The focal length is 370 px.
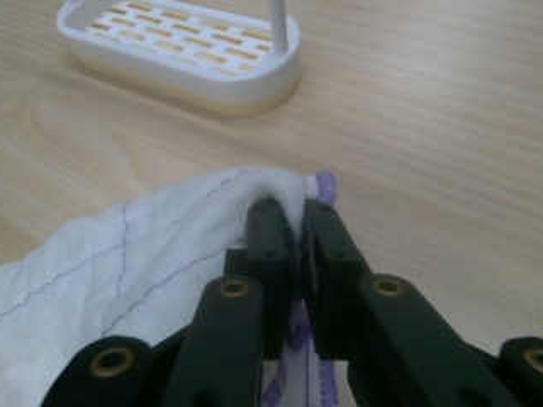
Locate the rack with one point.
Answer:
(184,51)

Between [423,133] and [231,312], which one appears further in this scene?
[423,133]

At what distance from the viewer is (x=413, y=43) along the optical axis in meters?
0.221

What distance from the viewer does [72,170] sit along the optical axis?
0.649 ft

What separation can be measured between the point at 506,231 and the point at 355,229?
61mm

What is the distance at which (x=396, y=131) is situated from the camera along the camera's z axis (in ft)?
0.622

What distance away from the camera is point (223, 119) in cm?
20.5

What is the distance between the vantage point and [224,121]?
205mm

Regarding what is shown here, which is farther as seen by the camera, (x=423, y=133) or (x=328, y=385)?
(x=423, y=133)

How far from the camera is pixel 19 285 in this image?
150 millimetres

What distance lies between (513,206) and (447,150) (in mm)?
38

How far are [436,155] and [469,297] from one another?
69 mm

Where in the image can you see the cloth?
(150,246)

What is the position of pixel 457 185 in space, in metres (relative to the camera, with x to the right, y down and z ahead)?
(0.084, -0.008, 0.171)

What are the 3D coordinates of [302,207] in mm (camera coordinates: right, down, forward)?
(9, 1, 103)

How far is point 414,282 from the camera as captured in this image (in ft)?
0.493

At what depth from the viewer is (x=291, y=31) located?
0.196 metres

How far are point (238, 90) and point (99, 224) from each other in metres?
0.094
